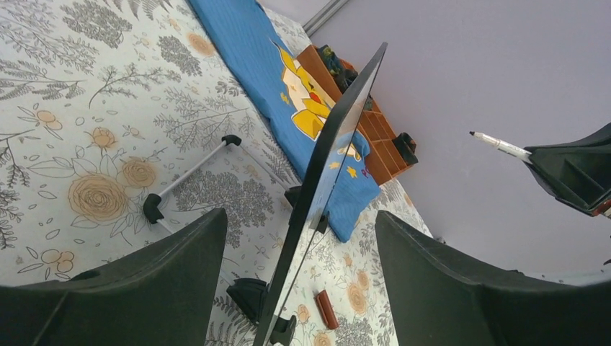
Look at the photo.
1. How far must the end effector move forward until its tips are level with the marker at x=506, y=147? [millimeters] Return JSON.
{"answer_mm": 145}
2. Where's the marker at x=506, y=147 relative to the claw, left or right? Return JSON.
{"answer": "right"}
